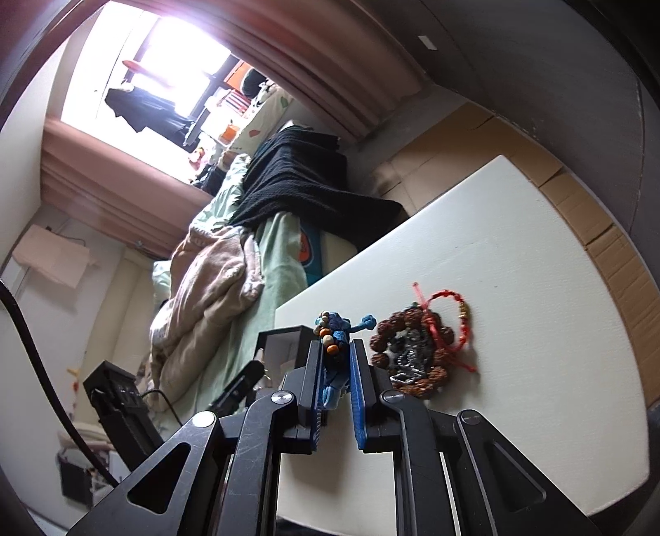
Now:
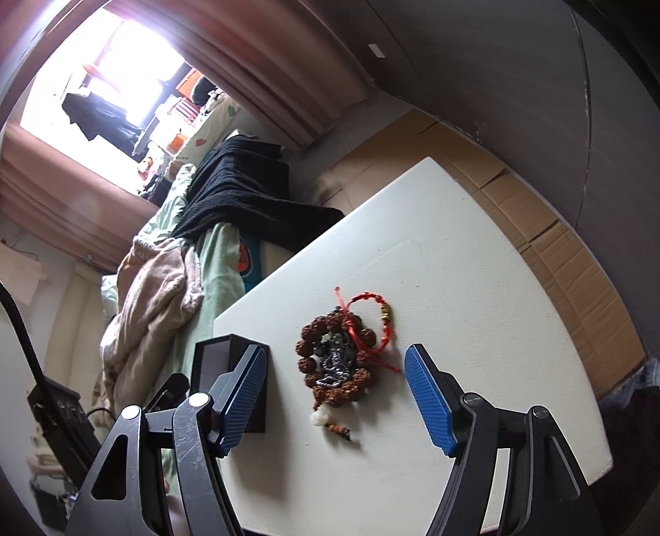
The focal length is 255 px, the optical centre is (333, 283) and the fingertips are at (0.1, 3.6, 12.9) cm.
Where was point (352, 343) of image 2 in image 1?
[430, 340]
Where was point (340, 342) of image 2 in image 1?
[416, 339]
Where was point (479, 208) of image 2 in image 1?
[553, 211]
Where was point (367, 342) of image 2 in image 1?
[446, 340]
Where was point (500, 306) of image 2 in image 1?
[573, 312]
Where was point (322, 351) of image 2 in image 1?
[397, 347]
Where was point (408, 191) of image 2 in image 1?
[481, 190]
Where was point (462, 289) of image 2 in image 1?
[539, 292]
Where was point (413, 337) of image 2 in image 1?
[489, 337]
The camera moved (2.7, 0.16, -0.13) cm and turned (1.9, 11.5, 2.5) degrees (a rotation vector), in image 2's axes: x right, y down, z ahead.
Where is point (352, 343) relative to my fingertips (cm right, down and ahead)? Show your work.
Same point in image 1: (430, 340)
Lens distortion: too large to triangulate
Estimated depth ≈ 22.4 cm
Right of the camera = (x - centre x) × depth / focal length = (352 - 333) × 22.4 / 255 = 1.7 cm
Down from the camera = (y - centre y) × depth / focal length = (343 - 283) × 22.4 / 255 = 5.3 cm
From the fingertips = (right, down, depth) - fingertips = (1.7, 5.3, 22.4) - (0.1, 3.6, 12.9) = (1.6, 1.7, 9.5) cm
Would closing now pinch that exact spot? no
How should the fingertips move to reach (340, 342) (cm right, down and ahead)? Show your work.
Same point in image 1: (416, 339)
Lens distortion: too large to triangulate
Estimated depth ≈ 23.1 cm
Right of the camera = (x - centre x) × depth / focal length = (340 - 333) × 23.1 / 255 = 0.6 cm
Down from the camera = (y - centre y) × depth / focal length = (342 - 283) × 23.1 / 255 = 5.3 cm
From the fingertips = (right, down, depth) - fingertips = (0.6, 5.3, 23.1) - (0.1, 3.6, 12.9) = (0.5, 1.7, 10.2) cm
Would closing now pinch that exact spot? no
